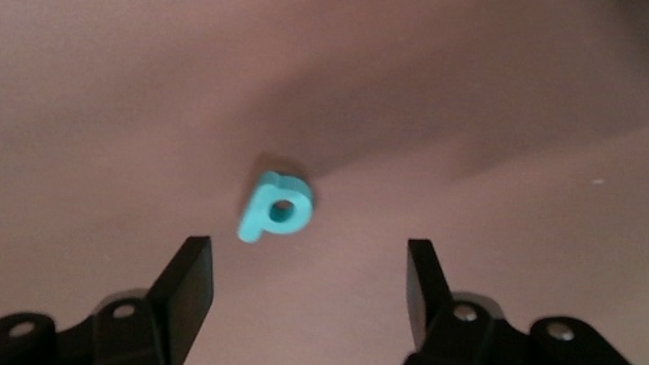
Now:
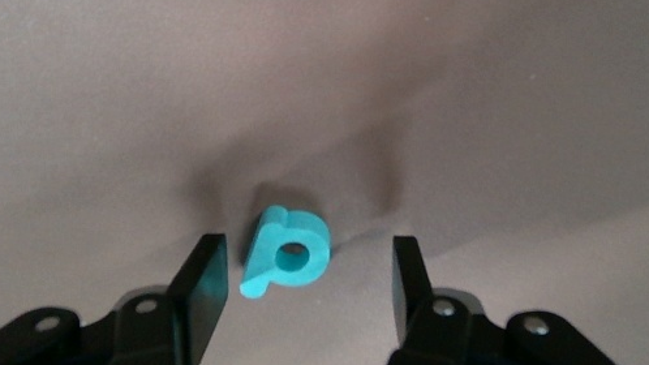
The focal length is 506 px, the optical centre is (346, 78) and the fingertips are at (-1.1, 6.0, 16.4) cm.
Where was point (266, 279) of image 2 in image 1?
[260, 228]
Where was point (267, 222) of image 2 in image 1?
[263, 183]
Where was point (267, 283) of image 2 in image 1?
[261, 231]
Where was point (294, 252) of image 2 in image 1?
[284, 208]
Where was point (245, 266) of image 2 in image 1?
[242, 216]
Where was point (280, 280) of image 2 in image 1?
[271, 229]
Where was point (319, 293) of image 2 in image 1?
[301, 239]
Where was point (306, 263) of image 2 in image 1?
[293, 216]
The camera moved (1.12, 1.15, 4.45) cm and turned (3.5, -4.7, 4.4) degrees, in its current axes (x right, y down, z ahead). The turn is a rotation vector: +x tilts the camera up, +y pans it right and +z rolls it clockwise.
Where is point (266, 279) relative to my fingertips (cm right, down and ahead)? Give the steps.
Match in image 1: (260, 228)
Lens distortion: small
Without the rotation = (260, 228) rotated by (-3.5, 4.7, -4.4) degrees = (314, 265)
Parallax in x = 314 − 266 = 48 px
Pixels from centre = 314 − 346 = -32 px
Depth = (focal length × move right − pixels from centre × move ahead) ÷ parallax = (506 × 1.12 − (-32) × 4.45) ÷ 48 = (566.72 − (-142.4)) ÷ 48 = 709.12 ÷ 48 = 14.8 cm
Right of the camera = (x − centre x) × depth ÷ focal length = (266 − 346) × 14.8 ÷ 506 = -2.3 cm
Down from the camera = (y − centre y) × depth ÷ focal length = (279 − 78) × 14.8 ÷ 506 = 5.9 cm
Offset = (right, down, depth) − fingertips = (-2.3, 5.9, 14.8) − (-1.1, 6.0, 16.4) = (-1.2, -0.1, -1.6) cm
Between the fingers? yes
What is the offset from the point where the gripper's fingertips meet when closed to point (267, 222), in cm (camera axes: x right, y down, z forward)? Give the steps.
Match in image 1: (263, 183)
Lens distortion: small
Without the rotation = (263, 183) rotated by (-3.5, 4.7, -4.4) degrees = (314, 219)
Parallax in x = 314 − 267 = 47 px
Pixels from centre = 314 − 346 = -32 px
Depth = (focal length × move right − pixels from centre × move ahead) ÷ parallax = (506 × 1.12 − (-32) × 4.45) ÷ 47 = (566.72 − (-142.4)) ÷ 47 = 709.12 ÷ 47 = 15.1 cm
Right of the camera = (x − centre x) × depth ÷ focal length = (267 − 346) × 15.1 ÷ 506 = -2.4 cm
Down from the camera = (y − centre y) × depth ÷ focal length = (222 − 78) × 15.1 ÷ 506 = 4.3 cm
Offset = (right, down, depth) − fingertips = (-2.4, 4.3, 15.1) − (-1.1, 6.0, 16.4) = (-1.3, -1.7, -1.3) cm
Between the fingers? no
